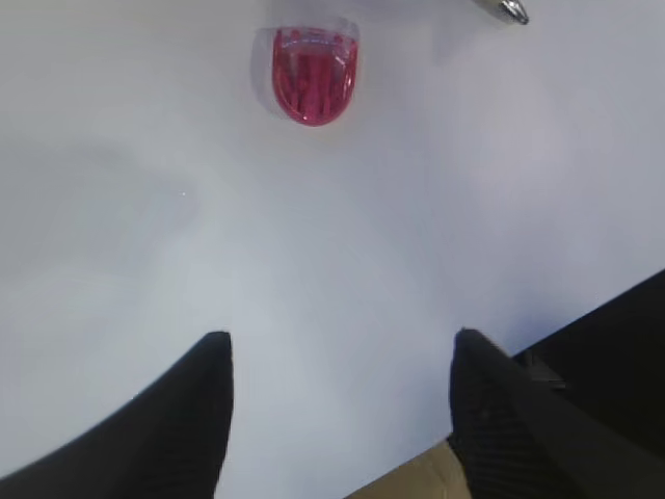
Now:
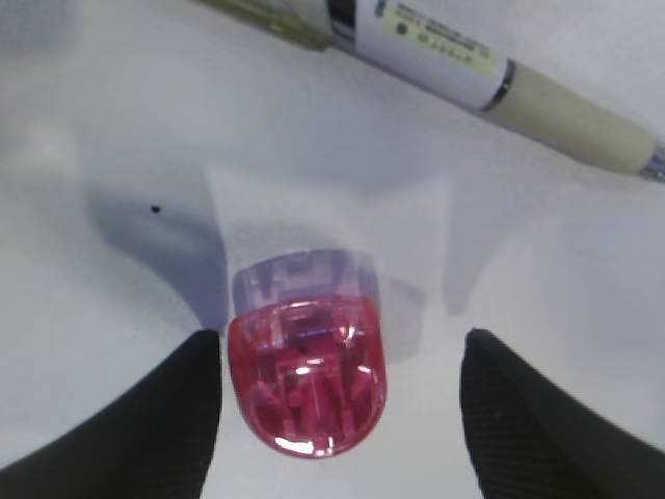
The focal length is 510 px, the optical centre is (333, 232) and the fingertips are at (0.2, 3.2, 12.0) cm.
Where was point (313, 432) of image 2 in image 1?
[308, 107]
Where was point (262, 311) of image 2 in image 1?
[293, 30]
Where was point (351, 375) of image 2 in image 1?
[336, 80]
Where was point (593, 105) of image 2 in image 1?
out of view
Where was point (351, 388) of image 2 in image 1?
[334, 86]
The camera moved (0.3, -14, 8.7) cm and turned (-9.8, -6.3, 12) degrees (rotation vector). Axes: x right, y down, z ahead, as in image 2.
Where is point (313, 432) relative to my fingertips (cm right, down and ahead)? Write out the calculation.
Match in image 1: (308, 107)
Lens distortion: small
Corrected for the turn = (308, 107) rotated by (9.8, 6.3, -12) degrees = (328, 13)
Shift in y = 13 - 432 = -419 px
Pixels from centre = 13 - 232 = -219 px
Depth = (focal length * move down - pixels from centre * move ahead) / shift = (510 * (-14) - (-219) * 8.7) / (-419) = (-7140 - (-1905.3)) / (-419) = -5234.7 / (-419) = 12.5 cm
Right of the camera = (x - centre x) * depth / focal length = (313 - 333) * 12.5 / 510 = -0.5 cm
Down from the camera = (y - centre y) * depth / focal length = (432 - 232) * 12.5 / 510 = 4.9 cm
Offset = (right, down, depth) - fingertips = (-0.5, 4.9, 12.5) - (0.2, 3.2, 12.0) = (-0.7, 1.7, 0.5) cm
Is that point where the fingertips would close? maybe
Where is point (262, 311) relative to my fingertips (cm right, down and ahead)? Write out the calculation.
Match in image 1: (293, 30)
Lens distortion: small
Corrected for the turn = (293, 30) rotated by (9.8, 6.3, -12) degrees = (294, -69)
Shift in y = -69 - 311 = -380 px
Pixels from centre = -69 - 232 = -301 px
Depth = (focal length * move down - pixels from centre * move ahead) / shift = (510 * (-14) - (-301) * 8.7) / (-380) = (-7140 - (-2618.7)) / (-380) = -4521.3 / (-380) = 11.9 cm
Right of the camera = (x - centre x) * depth / focal length = (262 - 333) * 11.9 / 510 = -1.7 cm
Down from the camera = (y - centre y) * depth / focal length = (311 - 232) * 11.9 / 510 = 1.8 cm
Offset = (right, down, depth) - fingertips = (-1.7, 1.8, 11.9) - (0.2, 3.2, 12.0) = (-1.9, -1.4, -0.1) cm
Is that point where the fingertips would close? maybe
